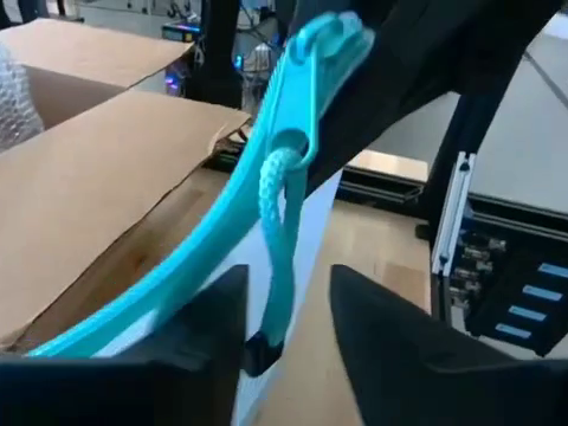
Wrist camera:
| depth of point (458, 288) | 0.63 m. |
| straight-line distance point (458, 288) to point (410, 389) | 0.62 m. |
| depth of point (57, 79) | 0.45 m. |
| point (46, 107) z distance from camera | 0.46 m. |
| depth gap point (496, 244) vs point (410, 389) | 0.50 m. |
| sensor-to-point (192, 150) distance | 0.31 m. |
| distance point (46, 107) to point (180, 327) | 0.51 m. |
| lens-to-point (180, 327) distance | 0.07 m. |
